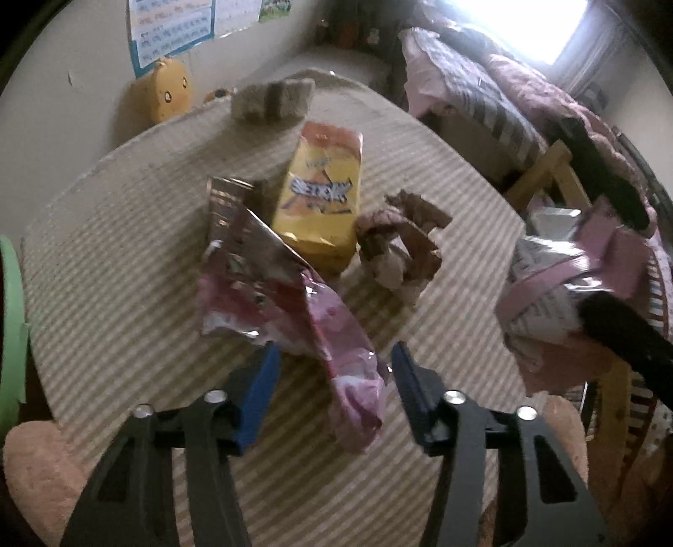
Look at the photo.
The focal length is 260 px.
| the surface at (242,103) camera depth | 20.2 cm |
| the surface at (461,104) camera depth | 35.9 cm |
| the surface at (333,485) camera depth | 12.6 cm |
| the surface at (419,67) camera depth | 53.8 cm |
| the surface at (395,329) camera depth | 17.8 cm |
